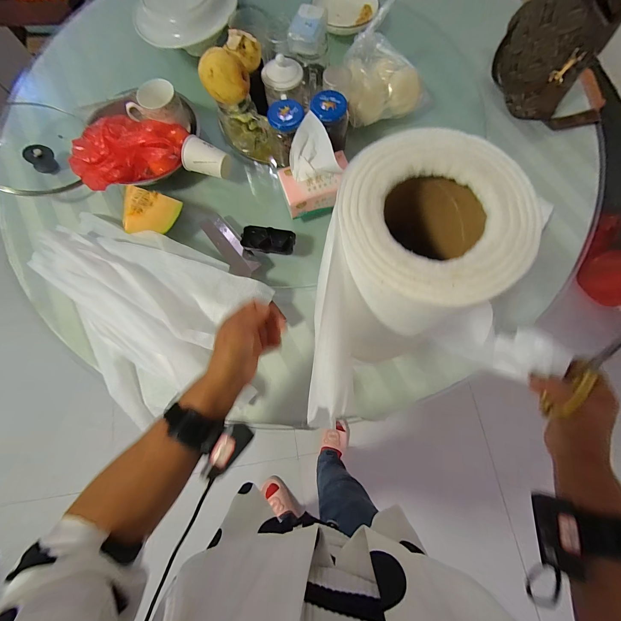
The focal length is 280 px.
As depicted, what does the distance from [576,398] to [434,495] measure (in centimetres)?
111.4

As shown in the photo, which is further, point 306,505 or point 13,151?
point 306,505

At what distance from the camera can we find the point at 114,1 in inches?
30.24

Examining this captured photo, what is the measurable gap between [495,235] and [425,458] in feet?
4.37

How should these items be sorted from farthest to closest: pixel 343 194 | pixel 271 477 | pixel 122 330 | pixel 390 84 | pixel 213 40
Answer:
pixel 271 477, pixel 213 40, pixel 390 84, pixel 122 330, pixel 343 194

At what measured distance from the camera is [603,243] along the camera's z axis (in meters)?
1.38

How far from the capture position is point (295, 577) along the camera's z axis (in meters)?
0.20

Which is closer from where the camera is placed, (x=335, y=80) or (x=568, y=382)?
(x=568, y=382)

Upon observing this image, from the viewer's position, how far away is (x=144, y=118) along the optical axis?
2.024 ft

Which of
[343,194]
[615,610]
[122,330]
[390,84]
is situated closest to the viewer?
[343,194]

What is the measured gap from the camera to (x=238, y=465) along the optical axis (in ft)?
3.62

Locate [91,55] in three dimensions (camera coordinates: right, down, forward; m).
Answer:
(-0.599, -0.696, 0.767)

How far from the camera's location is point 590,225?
648 mm

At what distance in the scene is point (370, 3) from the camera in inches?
29.52

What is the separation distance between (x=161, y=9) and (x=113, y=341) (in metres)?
0.78

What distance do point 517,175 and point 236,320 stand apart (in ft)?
1.02

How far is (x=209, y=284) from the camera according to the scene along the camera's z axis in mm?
556

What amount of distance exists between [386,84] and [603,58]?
1.43 meters

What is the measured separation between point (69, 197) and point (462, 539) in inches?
67.95

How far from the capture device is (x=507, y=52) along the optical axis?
0.69m

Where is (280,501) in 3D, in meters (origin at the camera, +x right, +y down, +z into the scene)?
(-0.118, 0.750, 1.100)

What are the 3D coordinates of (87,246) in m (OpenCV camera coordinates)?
(-0.460, -0.133, 0.580)
